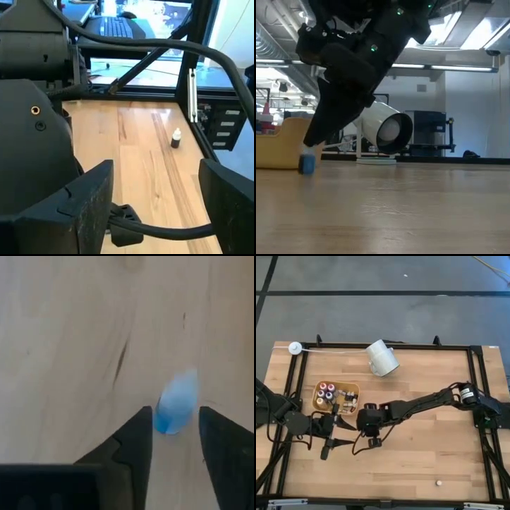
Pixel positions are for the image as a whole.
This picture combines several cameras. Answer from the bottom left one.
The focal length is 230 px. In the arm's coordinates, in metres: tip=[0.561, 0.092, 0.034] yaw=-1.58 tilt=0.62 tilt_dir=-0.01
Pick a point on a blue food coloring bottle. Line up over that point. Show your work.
Blue food coloring bottle: at (175, 405)
Going straight down, the gripper lands at: (171, 423)
Gap right in the image ≈ 0.003 m
Gap up in the image ≈ 0.009 m
Image right, in the arm's axes = (cos(yaw), sin(yaw)) = (cos(-1.58), sin(-1.58)) = (-0.009, -1.000)
Image up, in the arm's axes = (-sin(yaw), cos(yaw)) = (1.000, -0.009)
Move = gap right × image right + gap up × image up = 0.003 × (-0.009, -1.000) + 0.009 × (1.000, -0.009) = (0.009, -0.003) m
Target = tip + move = (0.561, 0.092) + (0.009, -0.003) = (0.570, 0.089) m
Length of the move = √(0.009² + (-0.003)²) = 0.009 m
Lined up before moving (within 0.02 m)? 0.009 < 0.02, so yes
